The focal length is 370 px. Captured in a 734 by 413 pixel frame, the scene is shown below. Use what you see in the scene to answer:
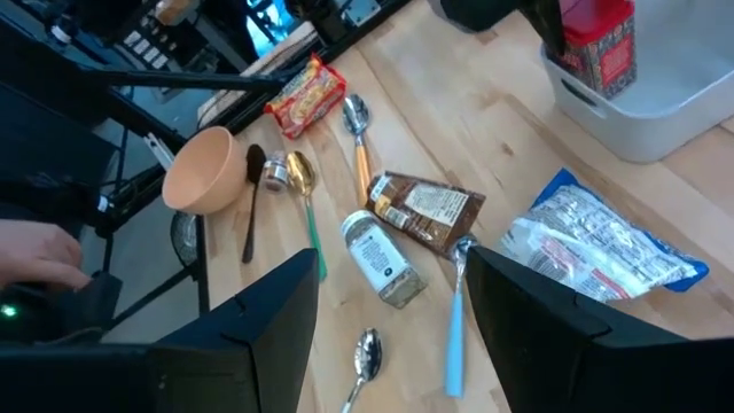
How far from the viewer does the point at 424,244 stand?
405 mm

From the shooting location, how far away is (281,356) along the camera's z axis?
0.07 meters

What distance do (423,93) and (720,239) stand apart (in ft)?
1.15

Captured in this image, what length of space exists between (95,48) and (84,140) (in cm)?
195.7

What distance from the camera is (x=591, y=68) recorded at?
12.20 inches

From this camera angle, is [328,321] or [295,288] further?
[328,321]

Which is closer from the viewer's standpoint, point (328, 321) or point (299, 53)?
point (328, 321)

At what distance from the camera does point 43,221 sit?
2.256ft

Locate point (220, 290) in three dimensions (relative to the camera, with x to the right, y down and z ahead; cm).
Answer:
(-20.9, 12.6, 53.8)

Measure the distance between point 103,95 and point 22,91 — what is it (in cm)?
313.7

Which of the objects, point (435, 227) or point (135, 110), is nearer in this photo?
point (435, 227)

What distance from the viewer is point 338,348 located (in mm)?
403

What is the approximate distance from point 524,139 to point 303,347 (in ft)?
1.27

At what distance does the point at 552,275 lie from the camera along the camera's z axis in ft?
0.92

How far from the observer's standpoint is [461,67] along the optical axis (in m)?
0.51

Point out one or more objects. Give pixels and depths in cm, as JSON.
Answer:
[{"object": "jar", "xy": [596, 47], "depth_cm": 29.2}, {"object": "bin", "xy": [677, 109], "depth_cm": 27.7}]

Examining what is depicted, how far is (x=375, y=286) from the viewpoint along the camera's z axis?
36.9 cm

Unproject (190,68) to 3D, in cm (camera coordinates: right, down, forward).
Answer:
(-81.7, -63.5, 173.9)
